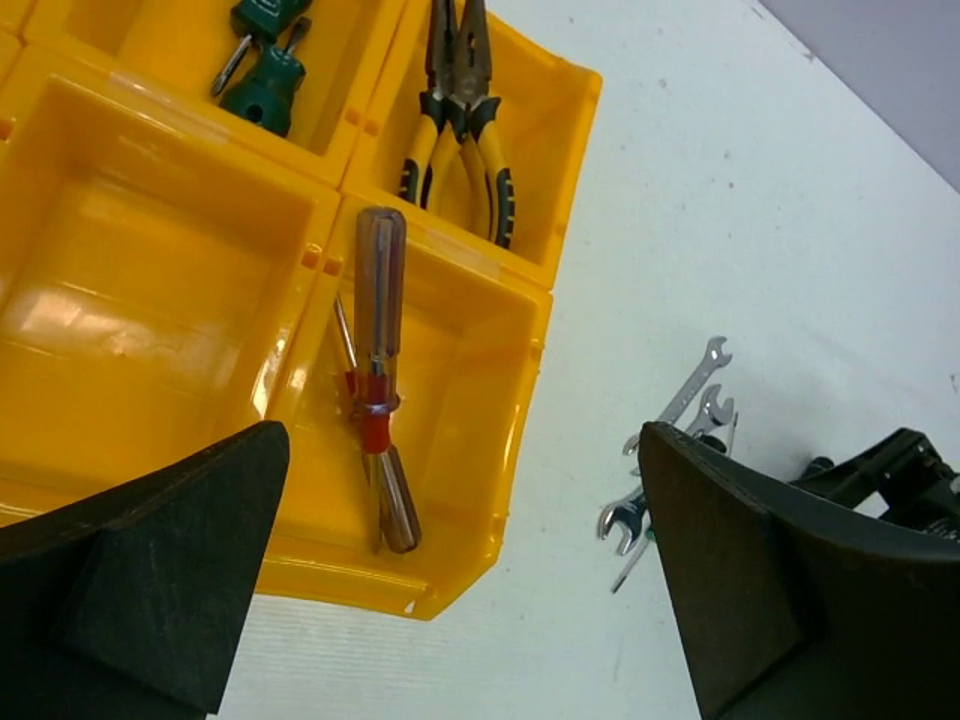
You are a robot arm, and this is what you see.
If a reach ended at the silver wrench at (714, 359) instead of the small green-handled screwdriver at (258, 21), which way must the arm go to fix it, right or left?
Options: right | left
left
After mirroring the image top-to-bottom, which would appear higher, the silver wrench at (714, 359) or the small green-handled screwdriver at (258, 21)?
Options: the silver wrench | the small green-handled screwdriver
the silver wrench
Approaching the silver wrench at (714, 359) to sweep it over to the small green-handled screwdriver at (258, 21): come at it from the left or right, in camera terms?
Options: left | right
right
